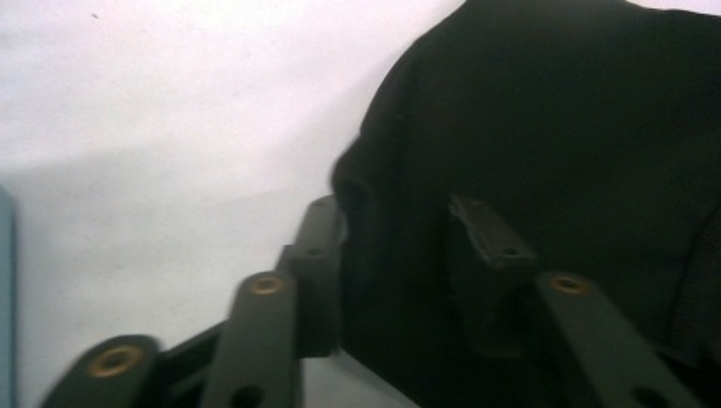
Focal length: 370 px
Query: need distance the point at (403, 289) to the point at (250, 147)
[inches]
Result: 2.6in
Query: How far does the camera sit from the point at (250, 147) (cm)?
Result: 11.7cm
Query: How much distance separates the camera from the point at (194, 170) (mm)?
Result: 113mm
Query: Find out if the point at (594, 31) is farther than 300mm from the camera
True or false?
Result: false
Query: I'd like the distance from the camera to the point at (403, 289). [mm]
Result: 92mm
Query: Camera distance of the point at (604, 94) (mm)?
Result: 129mm
